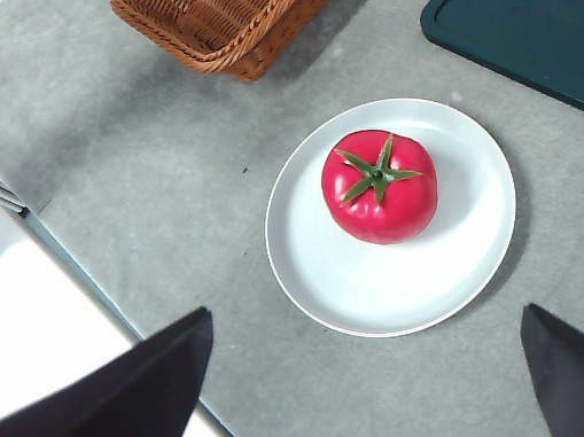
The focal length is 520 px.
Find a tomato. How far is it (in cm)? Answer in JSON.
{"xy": [379, 177], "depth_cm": 33.2}
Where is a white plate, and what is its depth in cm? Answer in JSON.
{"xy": [361, 288], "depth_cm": 37.0}
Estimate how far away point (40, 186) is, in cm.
51.2
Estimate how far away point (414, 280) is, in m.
0.362
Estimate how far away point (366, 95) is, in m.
0.444
